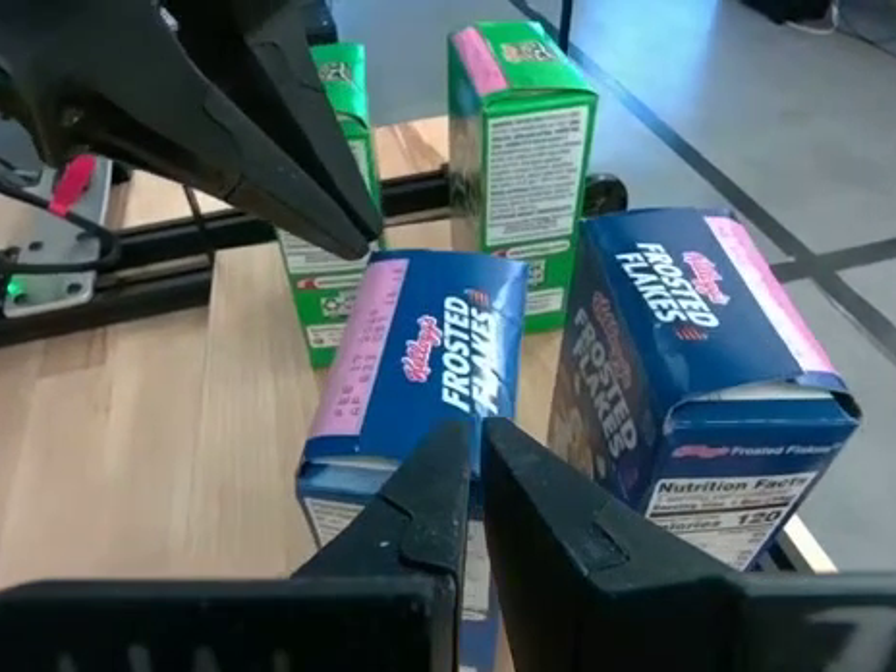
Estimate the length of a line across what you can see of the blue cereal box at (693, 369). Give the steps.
Real size ≈ 8.0 cm
Edge pixels: (571, 284), (827, 464)
Apparent size = √((827 - 571)² + (464 - 284)²) = 313 px
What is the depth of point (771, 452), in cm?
13.1
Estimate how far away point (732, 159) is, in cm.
198.6
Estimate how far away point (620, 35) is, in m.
2.680
